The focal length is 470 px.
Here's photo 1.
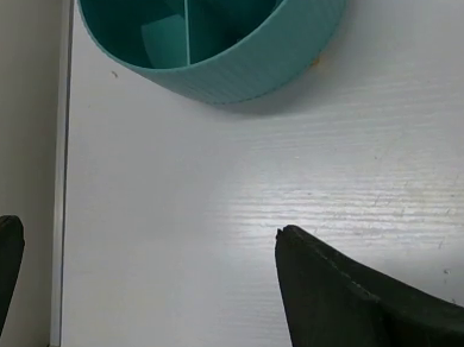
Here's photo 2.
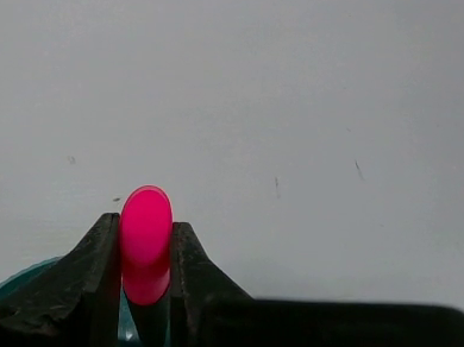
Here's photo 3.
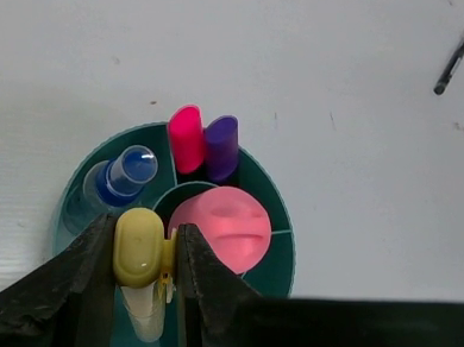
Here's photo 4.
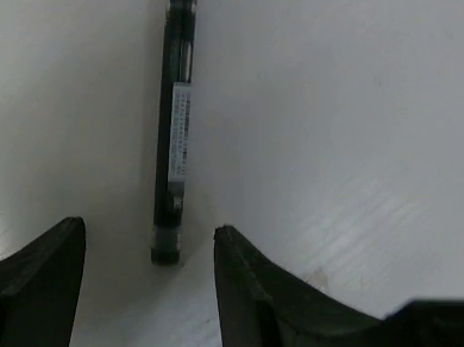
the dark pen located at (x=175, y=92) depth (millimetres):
147
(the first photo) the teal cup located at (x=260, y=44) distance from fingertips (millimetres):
124
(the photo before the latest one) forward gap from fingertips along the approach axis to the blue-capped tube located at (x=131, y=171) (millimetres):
47
